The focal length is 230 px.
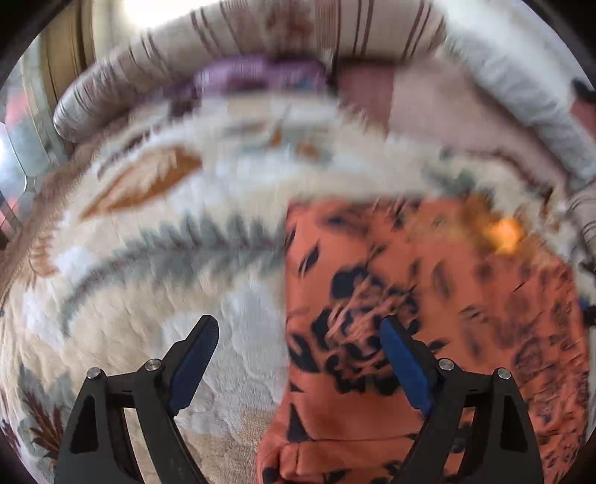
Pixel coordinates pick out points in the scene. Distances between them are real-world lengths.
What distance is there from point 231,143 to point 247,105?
0.108 metres

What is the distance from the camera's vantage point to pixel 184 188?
0.202 metres

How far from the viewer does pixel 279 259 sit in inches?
6.66

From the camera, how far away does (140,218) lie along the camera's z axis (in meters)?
0.180

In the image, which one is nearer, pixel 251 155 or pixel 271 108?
pixel 251 155

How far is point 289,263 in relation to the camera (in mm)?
149

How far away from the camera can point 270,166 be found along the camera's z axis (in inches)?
9.05

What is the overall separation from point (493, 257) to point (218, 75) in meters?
0.442

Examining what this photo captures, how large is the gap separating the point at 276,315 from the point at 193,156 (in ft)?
0.678

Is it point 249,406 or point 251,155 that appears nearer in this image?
point 249,406

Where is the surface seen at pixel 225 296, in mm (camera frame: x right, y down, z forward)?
(-48, 28, 148)

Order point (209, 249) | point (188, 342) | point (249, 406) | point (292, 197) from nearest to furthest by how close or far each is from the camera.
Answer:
point (188, 342)
point (249, 406)
point (209, 249)
point (292, 197)

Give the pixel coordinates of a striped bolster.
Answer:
[260, 33]

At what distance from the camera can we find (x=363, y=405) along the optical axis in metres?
0.097

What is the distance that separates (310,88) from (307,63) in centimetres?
4.9

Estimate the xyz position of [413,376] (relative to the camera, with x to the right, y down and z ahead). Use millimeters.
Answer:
(45, 46, 71)

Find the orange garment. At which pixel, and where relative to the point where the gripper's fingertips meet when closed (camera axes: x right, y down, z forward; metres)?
(428,317), offset (0.089, 0.007, 0.003)

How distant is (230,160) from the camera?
0.764ft

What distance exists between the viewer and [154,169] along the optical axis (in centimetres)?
21.7
